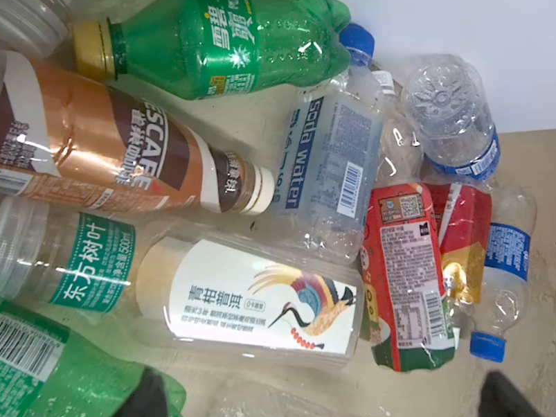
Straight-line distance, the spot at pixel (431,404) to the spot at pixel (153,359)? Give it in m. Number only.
0.267
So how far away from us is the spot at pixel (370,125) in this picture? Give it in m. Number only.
0.319
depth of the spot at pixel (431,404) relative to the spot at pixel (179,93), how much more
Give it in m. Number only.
0.173
